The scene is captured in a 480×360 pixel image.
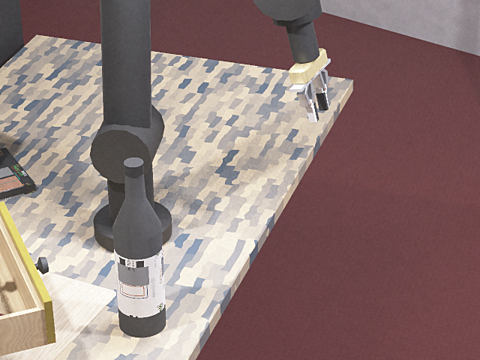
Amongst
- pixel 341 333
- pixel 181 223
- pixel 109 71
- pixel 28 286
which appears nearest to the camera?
pixel 28 286

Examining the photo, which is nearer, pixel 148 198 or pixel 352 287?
pixel 148 198

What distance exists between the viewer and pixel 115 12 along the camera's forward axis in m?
2.211

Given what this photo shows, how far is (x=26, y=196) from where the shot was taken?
2.585 m

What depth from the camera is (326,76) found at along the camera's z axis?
2.297 m

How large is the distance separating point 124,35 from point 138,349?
1.642ft

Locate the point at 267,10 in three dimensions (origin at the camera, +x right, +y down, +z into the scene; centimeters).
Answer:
(4.3, -26.3, 216.7)

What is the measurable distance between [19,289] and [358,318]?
70.61 inches

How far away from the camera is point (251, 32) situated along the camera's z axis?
5.329 metres

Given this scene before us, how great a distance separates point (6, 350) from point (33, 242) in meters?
0.481

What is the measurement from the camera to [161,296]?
7.214ft

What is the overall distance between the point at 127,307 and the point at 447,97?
2.853 meters

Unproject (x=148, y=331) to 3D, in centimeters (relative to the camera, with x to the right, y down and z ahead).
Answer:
(-14.5, 24.0, 221.0)

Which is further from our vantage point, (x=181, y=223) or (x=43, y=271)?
(x=181, y=223)

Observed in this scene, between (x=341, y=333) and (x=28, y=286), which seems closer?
(x=28, y=286)

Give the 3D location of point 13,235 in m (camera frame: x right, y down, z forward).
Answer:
(-0.345, 0.084, 2.123)

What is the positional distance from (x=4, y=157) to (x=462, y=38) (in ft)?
9.274

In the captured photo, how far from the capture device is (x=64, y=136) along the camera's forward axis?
2783mm

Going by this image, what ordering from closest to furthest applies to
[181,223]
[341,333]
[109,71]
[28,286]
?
[28,286], [109,71], [181,223], [341,333]

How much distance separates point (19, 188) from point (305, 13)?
2.347 ft

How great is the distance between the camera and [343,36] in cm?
529.2

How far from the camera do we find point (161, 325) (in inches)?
87.57

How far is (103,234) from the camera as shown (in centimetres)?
241.5
